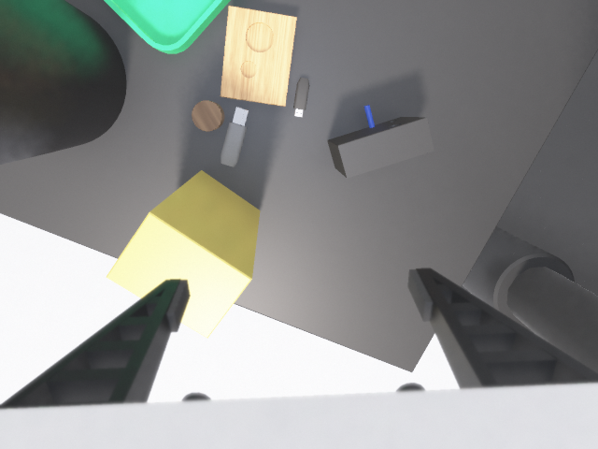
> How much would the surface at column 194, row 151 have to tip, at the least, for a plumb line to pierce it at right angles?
Around 0 degrees
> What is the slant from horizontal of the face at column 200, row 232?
Around 90 degrees
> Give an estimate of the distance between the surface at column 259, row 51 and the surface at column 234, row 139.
Around 3.2 inches
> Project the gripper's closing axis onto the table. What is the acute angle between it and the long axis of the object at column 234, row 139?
Around 71 degrees
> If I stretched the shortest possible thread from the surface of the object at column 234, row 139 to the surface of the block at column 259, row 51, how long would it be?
Around 0.3 inches
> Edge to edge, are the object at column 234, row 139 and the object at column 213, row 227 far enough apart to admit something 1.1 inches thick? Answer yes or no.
No
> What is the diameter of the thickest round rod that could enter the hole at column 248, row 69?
Around 0.6 inches
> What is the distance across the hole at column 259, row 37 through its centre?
Around 1.0 inches
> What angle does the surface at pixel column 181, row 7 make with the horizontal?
Around 0 degrees
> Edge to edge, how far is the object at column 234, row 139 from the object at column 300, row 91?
Around 1.7 inches
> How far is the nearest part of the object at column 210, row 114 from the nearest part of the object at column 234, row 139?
Around 0.2 inches
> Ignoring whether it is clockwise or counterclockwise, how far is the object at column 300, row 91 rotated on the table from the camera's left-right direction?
Around 81 degrees
